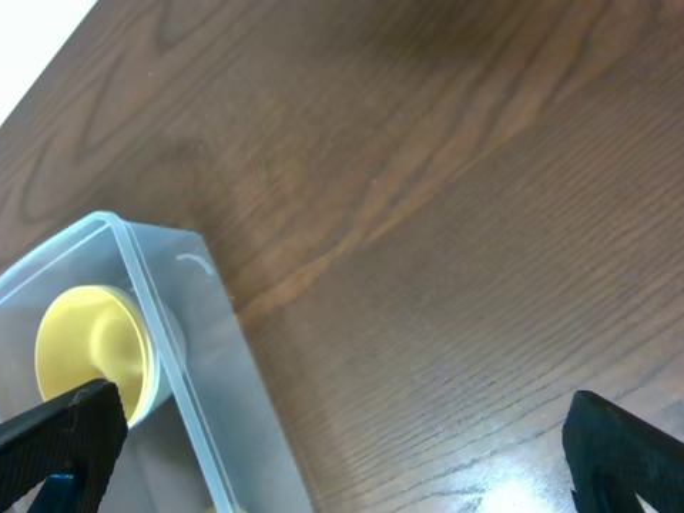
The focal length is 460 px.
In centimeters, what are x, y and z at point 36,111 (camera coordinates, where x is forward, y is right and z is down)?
(47.3, -31.8, -15.0)

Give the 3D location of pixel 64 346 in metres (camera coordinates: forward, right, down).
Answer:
(0.364, -0.221, 0.072)

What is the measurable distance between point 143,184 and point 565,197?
345 millimetres

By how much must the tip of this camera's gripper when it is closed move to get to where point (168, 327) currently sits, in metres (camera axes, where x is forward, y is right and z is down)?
(0.198, -0.109, 0.010)

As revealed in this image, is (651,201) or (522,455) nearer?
(651,201)

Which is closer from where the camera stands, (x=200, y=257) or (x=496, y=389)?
(x=496, y=389)

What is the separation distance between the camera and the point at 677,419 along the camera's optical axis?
0.861 feet

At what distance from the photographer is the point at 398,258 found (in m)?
0.325

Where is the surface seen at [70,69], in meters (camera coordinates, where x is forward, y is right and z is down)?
(0.453, -0.270, -0.187)

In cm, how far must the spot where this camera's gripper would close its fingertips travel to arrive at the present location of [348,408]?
25.8

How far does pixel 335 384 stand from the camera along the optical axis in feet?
1.133

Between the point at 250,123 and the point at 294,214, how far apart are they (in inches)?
3.36

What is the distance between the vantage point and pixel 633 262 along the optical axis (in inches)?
10.63

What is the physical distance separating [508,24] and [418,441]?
0.283 m

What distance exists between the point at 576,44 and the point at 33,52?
1.599 feet

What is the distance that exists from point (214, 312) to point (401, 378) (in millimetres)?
161

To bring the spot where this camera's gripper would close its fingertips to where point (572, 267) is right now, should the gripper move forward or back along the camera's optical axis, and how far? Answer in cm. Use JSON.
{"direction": "forward", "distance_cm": 18.8}

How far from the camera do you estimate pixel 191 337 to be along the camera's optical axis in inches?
15.42

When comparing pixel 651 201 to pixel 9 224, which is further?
pixel 9 224

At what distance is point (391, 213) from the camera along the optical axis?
1.072 ft

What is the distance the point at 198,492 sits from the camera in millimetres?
395

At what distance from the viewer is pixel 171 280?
393 millimetres

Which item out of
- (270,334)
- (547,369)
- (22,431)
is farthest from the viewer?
(270,334)

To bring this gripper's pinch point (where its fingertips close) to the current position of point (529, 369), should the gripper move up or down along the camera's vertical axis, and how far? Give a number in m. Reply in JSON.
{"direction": "down", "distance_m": 0.037}

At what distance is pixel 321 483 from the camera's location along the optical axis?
351 mm

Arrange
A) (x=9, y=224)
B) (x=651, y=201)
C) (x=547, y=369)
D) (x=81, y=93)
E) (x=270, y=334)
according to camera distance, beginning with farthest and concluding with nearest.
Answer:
(x=9, y=224)
(x=81, y=93)
(x=270, y=334)
(x=547, y=369)
(x=651, y=201)

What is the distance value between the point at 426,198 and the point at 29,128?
0.430 m
